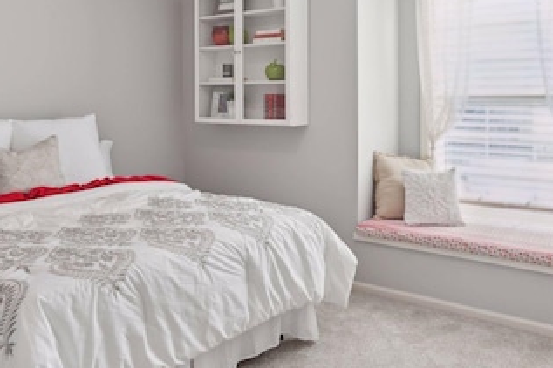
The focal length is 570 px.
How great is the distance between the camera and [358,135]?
3.84m

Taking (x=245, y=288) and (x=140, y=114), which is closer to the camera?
(x=245, y=288)

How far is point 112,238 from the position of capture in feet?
8.12

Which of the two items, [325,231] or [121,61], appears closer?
[325,231]

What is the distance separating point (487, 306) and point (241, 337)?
1.52 metres

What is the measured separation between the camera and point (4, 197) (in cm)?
303

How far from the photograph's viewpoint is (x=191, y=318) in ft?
7.62

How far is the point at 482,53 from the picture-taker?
3.81 metres

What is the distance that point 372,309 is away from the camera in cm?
362

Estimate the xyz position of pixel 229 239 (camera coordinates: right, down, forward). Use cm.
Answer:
(-20, 23, 257)

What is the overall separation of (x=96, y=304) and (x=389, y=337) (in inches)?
68.5

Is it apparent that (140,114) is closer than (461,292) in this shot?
No

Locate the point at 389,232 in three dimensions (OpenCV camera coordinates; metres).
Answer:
(0.74, 0.30, 3.75)

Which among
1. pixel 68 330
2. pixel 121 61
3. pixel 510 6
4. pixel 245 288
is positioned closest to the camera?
pixel 68 330

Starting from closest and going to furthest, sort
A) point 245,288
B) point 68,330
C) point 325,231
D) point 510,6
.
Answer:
point 68,330, point 245,288, point 325,231, point 510,6

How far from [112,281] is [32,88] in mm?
2272

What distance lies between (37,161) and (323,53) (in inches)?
76.8

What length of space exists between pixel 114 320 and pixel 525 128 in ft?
9.49

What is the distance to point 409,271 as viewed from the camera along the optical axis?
146 inches

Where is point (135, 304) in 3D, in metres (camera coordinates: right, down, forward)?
(-0.50, 0.42, 2.14)

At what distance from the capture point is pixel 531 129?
371 centimetres

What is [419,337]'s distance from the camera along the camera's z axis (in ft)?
10.5

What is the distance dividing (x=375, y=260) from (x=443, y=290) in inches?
19.3
